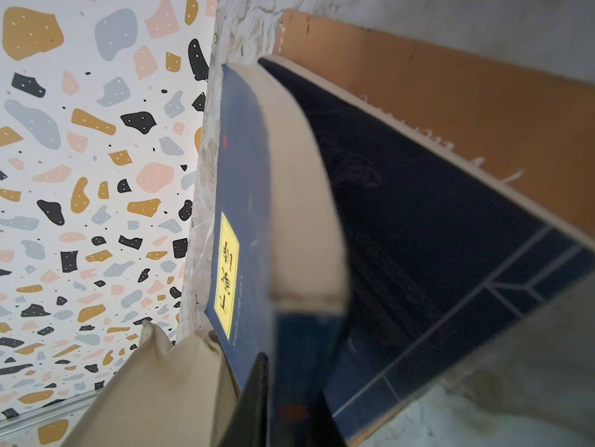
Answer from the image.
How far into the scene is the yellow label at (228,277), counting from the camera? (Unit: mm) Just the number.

148

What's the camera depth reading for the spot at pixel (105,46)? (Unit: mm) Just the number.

286

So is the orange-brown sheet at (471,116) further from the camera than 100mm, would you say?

No

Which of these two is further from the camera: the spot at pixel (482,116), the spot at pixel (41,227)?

spot at pixel (41,227)

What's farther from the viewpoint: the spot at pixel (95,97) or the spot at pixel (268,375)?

spot at pixel (95,97)

